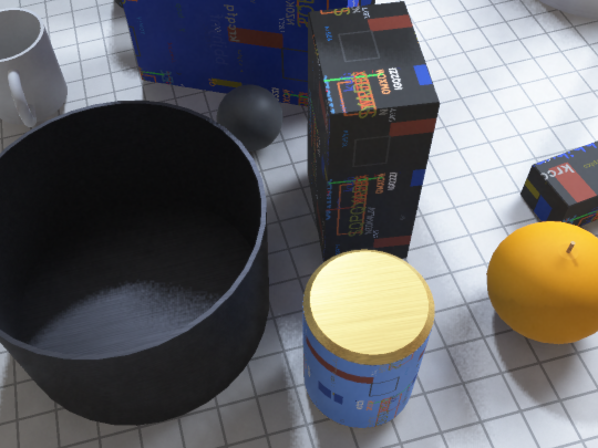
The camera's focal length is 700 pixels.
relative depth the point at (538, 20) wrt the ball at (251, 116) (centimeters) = 14
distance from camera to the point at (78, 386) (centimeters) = 42
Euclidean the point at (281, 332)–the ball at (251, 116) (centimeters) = 18
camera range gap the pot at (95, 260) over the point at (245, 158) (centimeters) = 8
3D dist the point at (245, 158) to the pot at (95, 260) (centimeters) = 17
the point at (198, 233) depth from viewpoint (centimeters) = 56
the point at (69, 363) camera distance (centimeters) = 38
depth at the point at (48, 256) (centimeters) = 55
